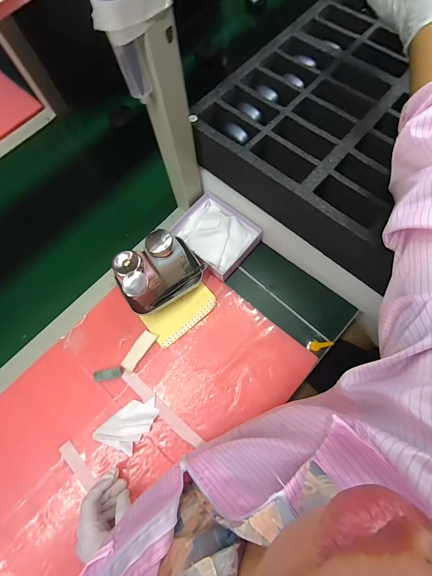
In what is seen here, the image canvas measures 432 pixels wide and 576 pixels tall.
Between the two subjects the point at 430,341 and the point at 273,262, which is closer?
the point at 430,341

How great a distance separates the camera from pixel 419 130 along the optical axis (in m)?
0.26

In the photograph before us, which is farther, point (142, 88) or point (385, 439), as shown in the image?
point (142, 88)

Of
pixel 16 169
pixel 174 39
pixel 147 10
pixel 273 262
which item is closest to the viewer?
pixel 147 10

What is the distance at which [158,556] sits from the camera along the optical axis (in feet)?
0.72

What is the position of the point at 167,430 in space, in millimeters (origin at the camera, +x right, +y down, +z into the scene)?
(-75, 221, 417)

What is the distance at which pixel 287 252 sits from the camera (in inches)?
19.53

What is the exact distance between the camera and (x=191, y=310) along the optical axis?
468 millimetres

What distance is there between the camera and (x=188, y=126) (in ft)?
1.23

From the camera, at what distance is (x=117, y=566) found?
0.635ft

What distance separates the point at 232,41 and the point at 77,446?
108.5 cm

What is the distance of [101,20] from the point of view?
0.770 ft

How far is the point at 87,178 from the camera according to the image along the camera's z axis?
771mm

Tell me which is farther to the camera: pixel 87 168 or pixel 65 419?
pixel 87 168

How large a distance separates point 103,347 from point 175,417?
0.17 metres

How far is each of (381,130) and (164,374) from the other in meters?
0.49

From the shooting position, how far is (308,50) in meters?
0.46

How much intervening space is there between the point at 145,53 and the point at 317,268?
37.9cm

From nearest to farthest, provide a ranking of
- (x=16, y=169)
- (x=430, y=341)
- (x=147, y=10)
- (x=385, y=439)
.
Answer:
(x=385, y=439) → (x=430, y=341) → (x=147, y=10) → (x=16, y=169)

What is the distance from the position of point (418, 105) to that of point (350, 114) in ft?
0.50

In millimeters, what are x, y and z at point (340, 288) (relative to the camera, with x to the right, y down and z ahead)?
(213, 1, 461)

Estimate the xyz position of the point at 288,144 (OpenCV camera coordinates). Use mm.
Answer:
(104, -205, 385)

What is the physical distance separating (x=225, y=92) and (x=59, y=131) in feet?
1.58
